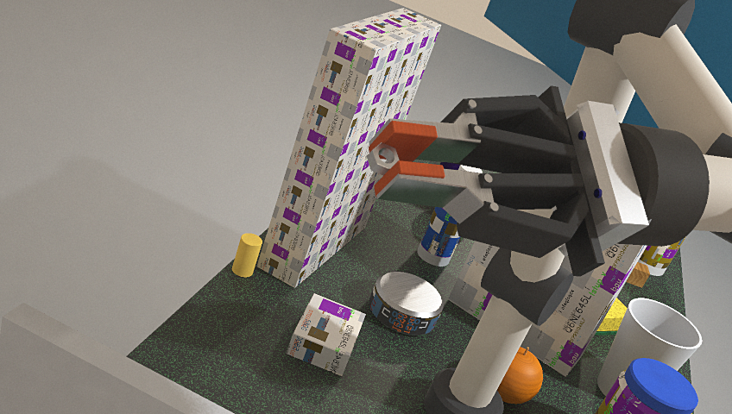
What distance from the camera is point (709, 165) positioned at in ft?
1.438

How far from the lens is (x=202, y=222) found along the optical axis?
7.973 ft

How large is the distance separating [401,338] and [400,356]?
0.110ft

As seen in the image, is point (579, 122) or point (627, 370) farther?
point (627, 370)

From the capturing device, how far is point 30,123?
8.569 ft

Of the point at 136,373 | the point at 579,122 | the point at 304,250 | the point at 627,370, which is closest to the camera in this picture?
the point at 579,122

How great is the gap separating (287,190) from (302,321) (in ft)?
0.493

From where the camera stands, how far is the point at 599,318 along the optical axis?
89.1 centimetres

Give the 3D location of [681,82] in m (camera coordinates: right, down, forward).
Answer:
(0.201, -0.079, 0.496)

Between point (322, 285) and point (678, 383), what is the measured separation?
0.407 m

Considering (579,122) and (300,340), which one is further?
(300,340)

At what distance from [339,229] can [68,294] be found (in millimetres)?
1238

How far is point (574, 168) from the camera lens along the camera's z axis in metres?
0.408

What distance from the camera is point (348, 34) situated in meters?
0.786

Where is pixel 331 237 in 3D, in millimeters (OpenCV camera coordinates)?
(-43, 37, 951)

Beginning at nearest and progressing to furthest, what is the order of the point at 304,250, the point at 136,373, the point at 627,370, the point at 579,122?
the point at 579,122 → the point at 136,373 → the point at 627,370 → the point at 304,250

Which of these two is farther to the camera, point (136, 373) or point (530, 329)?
point (530, 329)

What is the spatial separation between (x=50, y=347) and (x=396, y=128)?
0.987 feet

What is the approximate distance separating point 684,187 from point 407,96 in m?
0.580

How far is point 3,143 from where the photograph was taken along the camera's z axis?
8.059ft

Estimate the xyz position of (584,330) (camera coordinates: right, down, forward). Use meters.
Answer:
(0.254, 0.144, 0.904)

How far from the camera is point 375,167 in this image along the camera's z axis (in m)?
0.365

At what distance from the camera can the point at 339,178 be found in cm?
86.8
